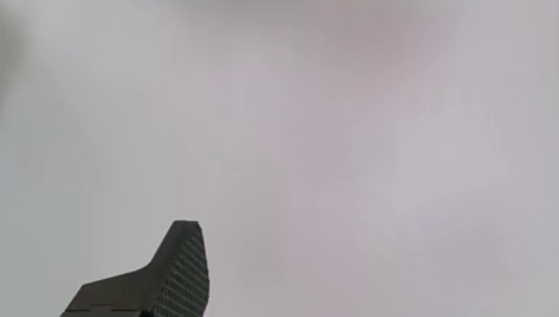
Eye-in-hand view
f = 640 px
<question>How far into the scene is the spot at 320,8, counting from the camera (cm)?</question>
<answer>40.8 centimetres</answer>
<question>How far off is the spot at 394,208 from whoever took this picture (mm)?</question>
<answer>341 millimetres</answer>
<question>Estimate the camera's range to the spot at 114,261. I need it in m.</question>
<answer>0.349 metres</answer>
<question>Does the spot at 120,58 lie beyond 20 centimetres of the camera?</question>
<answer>yes</answer>
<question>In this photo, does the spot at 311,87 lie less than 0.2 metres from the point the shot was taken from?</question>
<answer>no</answer>
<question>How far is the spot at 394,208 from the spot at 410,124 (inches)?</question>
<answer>2.1 inches</answer>
